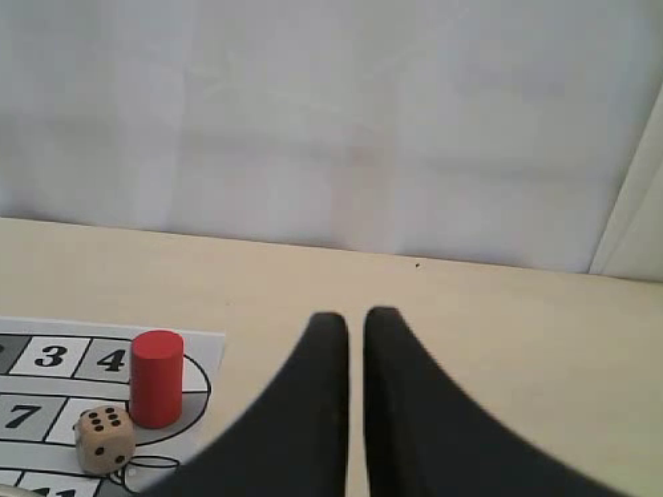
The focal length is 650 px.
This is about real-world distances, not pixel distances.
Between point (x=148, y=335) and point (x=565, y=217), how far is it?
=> Approximately 47.6 centimeters.
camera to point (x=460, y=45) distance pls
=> Approximately 63.3 centimeters.
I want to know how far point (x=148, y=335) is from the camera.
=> Approximately 44.5 centimeters.
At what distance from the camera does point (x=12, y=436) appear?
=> Approximately 42.8 centimeters.
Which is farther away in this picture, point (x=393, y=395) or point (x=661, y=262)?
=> Point (x=661, y=262).
